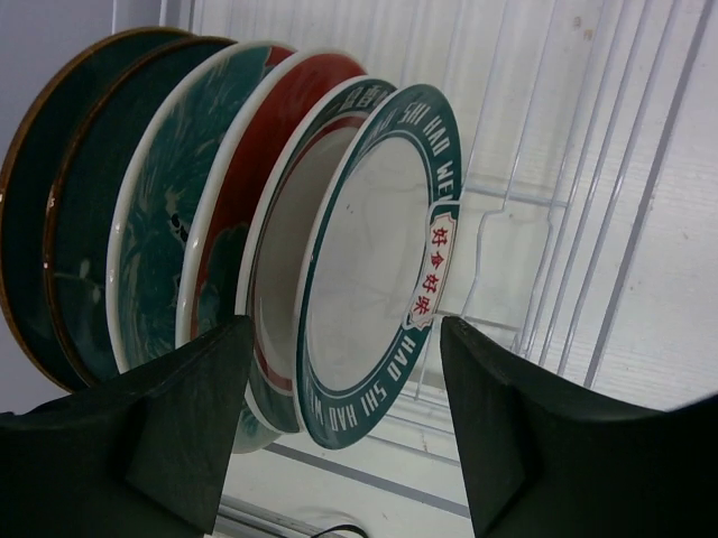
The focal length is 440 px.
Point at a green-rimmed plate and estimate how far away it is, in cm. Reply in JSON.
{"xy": [377, 257], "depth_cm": 25.5}
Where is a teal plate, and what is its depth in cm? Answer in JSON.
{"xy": [79, 224], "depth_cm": 16.7}
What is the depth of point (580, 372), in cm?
33.6
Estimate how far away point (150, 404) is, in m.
0.079
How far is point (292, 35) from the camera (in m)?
0.342
